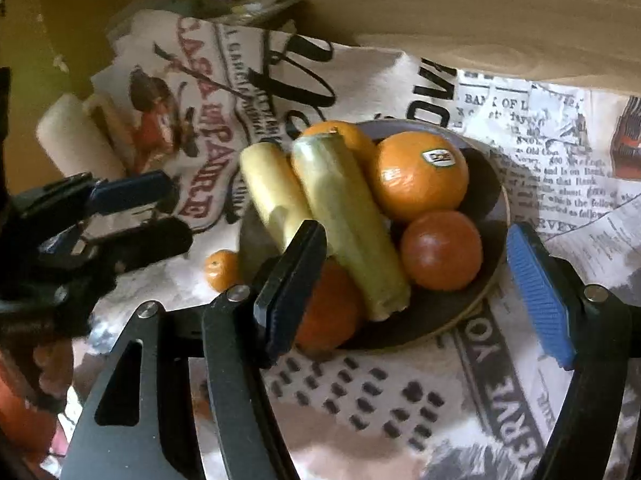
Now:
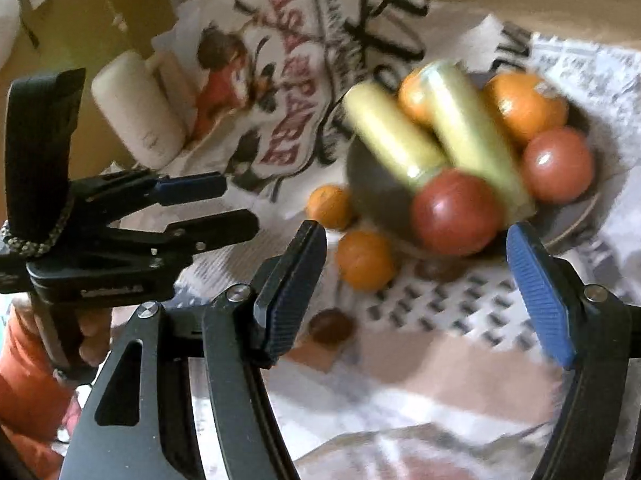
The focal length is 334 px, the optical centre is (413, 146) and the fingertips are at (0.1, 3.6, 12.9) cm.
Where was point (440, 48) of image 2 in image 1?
[352, 91]
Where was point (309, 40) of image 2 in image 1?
[220, 87]
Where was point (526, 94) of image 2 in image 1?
[412, 164]
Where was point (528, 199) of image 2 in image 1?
[400, 290]
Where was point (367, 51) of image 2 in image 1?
[274, 100]
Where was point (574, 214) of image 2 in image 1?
[460, 303]
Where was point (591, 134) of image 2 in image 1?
[511, 191]
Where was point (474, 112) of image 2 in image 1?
[343, 191]
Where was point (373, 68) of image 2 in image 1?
[283, 115]
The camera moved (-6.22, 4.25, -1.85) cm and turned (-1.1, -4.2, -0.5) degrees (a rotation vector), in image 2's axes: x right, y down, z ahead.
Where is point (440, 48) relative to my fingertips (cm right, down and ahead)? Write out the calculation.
Match in image 1: (352, 91)
Lens distortion: small
Corrected for the turn = (352, 91) rotated by (1.1, 4.2, 0.5) degrees = (377, 85)
Disparity in x = 377 - 440 = -63 px
Pixels from centre = 377 - 413 = -36 px
Depth = (focal length * move right - pixels from centre * move ahead) / disparity = (334 * (-6.22) - (-36) * (-1.85)) / (-63) = (-2077.48 - 66.6) / (-63) = -2144.08 / (-63) = 34.0 cm
Right of the camera ≈ 2.8 cm
Down from the camera ≈ -10.4 cm
Offset = (right, down, depth) - fingertips = (2.8, -10.4, 34.0) - (0.1, 3.6, 12.9) = (2.7, -14.0, 21.1) cm
If I closed now, would that point be between the fingertips? no
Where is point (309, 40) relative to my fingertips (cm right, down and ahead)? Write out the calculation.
Match in image 1: (220, 87)
Lens distortion: too large to triangulate
Depth ≈ 31.3 cm
Right of the camera ≈ -10.6 cm
Down from the camera ≈ -10.7 cm
Offset = (right, down, depth) - fingertips = (-10.6, -10.7, 31.3) - (0.1, 3.6, 12.9) = (-10.7, -14.3, 18.4) cm
If I closed now, would that point be between the fingertips? no
